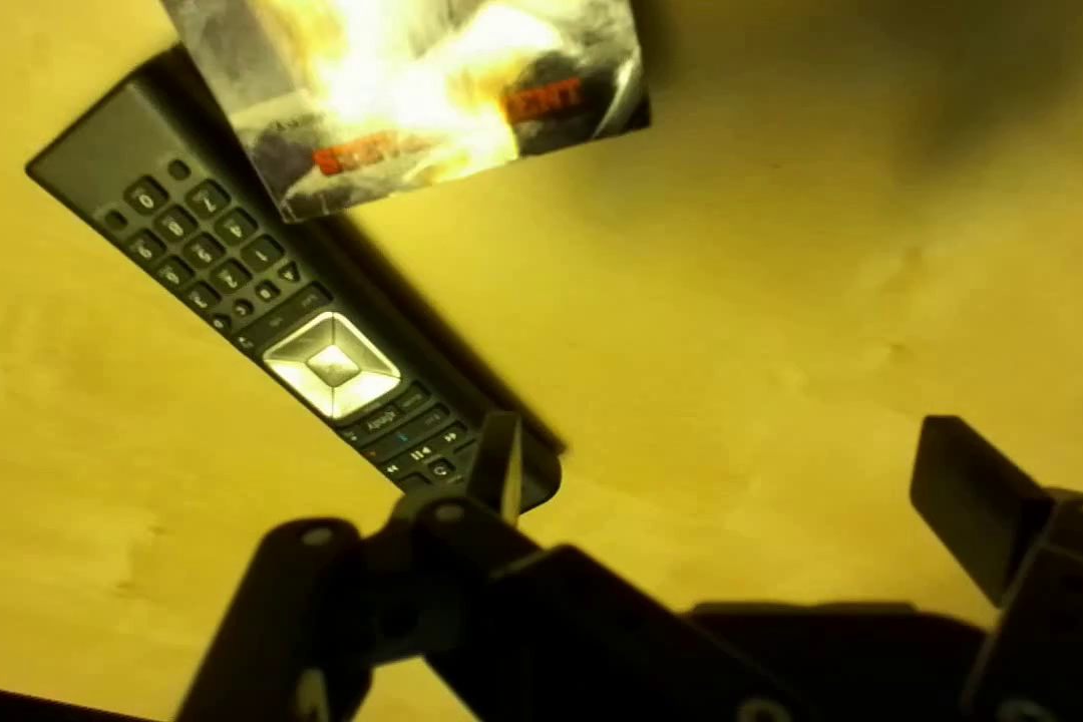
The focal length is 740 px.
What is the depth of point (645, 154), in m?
0.22
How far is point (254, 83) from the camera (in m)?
0.18
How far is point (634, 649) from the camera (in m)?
0.08
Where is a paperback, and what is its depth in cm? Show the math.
Location: (418, 111)
Endpoints: (222, 109), (635, 109)
Apparent span = 635 − 222 = 413 px
Physical span ≈ 10.2 cm
Distance from the camera = focal length × physical span / apparent span = 740 × 10.2 / 413 = 18.3 cm
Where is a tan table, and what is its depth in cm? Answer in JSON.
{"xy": [810, 301], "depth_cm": 25.7}
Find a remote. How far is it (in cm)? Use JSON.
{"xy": [302, 301], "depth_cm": 21.6}
